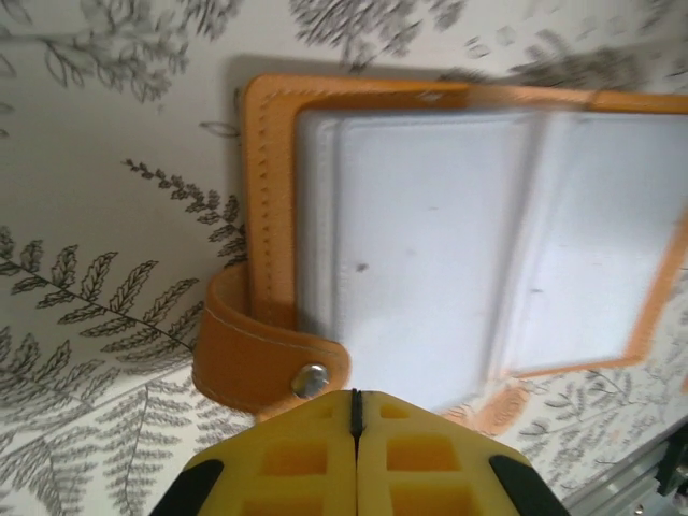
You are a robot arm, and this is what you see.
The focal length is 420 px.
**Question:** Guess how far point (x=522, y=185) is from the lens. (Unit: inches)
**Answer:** Point (x=522, y=185) sits about 4.6in away.

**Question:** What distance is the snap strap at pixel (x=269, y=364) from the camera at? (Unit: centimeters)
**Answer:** Estimated at 8.9cm.

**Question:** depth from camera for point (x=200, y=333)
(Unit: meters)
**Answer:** Maybe 0.092m.

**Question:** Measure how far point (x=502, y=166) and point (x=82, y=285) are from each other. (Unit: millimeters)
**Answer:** Best guess: 103mm.

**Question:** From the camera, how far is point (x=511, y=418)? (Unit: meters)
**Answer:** Maybe 0.194m.

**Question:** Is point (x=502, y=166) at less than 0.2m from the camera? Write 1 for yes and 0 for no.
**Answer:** 1

